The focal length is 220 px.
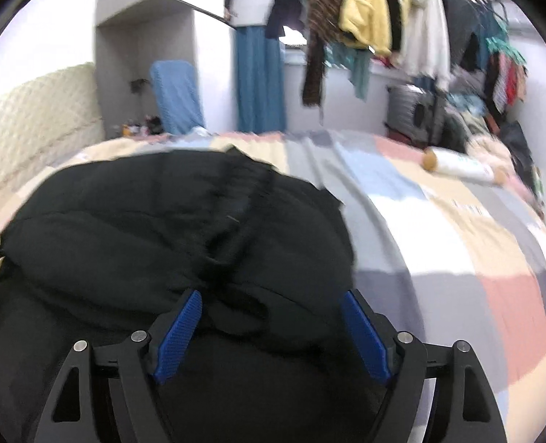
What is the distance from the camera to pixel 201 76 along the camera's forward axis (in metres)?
1.052

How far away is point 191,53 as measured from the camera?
3.046ft

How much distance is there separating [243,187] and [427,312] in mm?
224

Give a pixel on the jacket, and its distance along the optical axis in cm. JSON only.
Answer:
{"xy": [155, 237], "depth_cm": 13.4}

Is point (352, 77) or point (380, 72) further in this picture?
point (380, 72)

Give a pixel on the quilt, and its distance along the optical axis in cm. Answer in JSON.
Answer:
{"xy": [453, 243], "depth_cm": 26.6}

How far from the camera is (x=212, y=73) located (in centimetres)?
118.2

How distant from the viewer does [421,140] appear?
1.292 m

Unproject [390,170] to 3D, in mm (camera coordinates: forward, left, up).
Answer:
(472, -281, 125)

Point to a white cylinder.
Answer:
[460,166]

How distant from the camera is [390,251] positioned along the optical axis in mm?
258

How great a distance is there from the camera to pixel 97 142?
2.701ft

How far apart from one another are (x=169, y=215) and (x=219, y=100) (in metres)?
1.535

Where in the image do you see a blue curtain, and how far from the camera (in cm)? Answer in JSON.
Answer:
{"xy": [258, 80], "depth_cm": 162.2}

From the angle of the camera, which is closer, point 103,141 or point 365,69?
point 103,141

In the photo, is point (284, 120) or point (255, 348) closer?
point (255, 348)

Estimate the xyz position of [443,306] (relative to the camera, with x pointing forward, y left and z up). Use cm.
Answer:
(18.4, -19.4, -9.4)

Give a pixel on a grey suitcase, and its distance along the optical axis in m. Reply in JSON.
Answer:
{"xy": [411, 111], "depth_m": 1.280}

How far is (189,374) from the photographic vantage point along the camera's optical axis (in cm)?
11.9

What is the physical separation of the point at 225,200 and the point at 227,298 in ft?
0.203

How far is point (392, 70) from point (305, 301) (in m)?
2.176

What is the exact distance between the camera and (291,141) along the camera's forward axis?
0.601m
